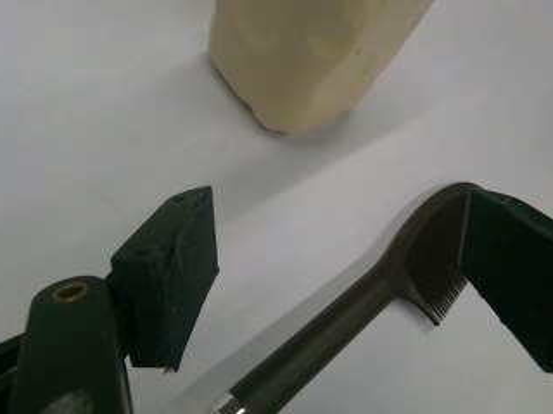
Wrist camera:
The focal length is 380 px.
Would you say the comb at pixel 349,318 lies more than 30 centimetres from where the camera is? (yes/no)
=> no
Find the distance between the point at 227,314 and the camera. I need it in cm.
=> The point at 227,314 sits about 17.3 centimetres away.
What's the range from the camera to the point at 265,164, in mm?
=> The point at 265,164 sits about 213 millimetres away.
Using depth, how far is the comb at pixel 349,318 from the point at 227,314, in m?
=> Straight line: 0.057 metres.
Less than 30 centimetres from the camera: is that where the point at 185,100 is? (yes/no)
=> yes
